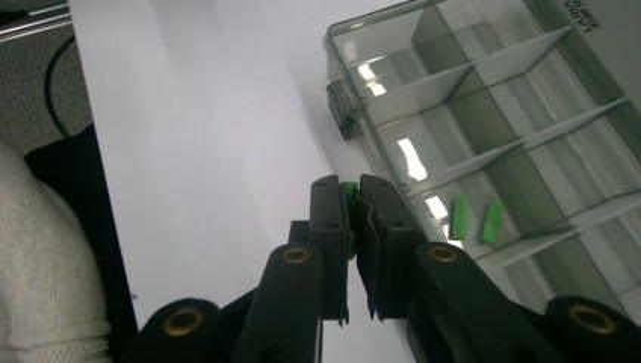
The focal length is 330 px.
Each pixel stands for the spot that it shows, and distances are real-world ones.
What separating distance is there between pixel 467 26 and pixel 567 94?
0.080 metres

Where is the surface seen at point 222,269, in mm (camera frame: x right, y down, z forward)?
(-54, 50, 184)

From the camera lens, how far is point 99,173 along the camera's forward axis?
29.3 cm

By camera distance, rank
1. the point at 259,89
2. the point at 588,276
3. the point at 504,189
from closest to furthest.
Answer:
the point at 588,276, the point at 504,189, the point at 259,89

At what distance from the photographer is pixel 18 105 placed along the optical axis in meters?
0.964

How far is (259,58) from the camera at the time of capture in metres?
0.222

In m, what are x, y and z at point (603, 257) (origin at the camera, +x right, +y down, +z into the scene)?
(0.162, 0.044, 0.186)

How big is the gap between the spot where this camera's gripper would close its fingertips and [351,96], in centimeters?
7.9

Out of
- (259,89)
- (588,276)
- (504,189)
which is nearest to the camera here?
(588,276)

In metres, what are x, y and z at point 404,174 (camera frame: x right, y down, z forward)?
(0.051, -0.004, 0.199)

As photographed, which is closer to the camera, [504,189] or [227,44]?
[504,189]

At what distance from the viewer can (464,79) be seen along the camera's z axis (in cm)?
18.3

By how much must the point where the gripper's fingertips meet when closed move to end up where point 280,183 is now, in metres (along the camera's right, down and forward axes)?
(-0.032, -0.005, 0.085)

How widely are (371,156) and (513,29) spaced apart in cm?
14.0

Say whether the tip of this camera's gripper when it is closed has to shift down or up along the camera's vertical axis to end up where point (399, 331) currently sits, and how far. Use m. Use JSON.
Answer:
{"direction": "down", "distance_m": 0.074}

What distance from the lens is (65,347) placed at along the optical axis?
0.189 m

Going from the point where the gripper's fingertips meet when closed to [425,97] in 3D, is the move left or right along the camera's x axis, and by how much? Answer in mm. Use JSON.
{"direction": "right", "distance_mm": 52}

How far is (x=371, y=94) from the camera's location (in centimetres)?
21.3

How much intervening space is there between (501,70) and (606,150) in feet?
0.278

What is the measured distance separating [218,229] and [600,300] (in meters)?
0.194

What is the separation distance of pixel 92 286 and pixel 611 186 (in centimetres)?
33.2

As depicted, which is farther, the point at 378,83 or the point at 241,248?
the point at 378,83

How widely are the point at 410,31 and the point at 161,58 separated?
6.54 inches

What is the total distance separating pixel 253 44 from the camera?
22.5 cm

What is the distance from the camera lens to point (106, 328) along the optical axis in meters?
0.208

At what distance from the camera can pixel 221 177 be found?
19.9cm
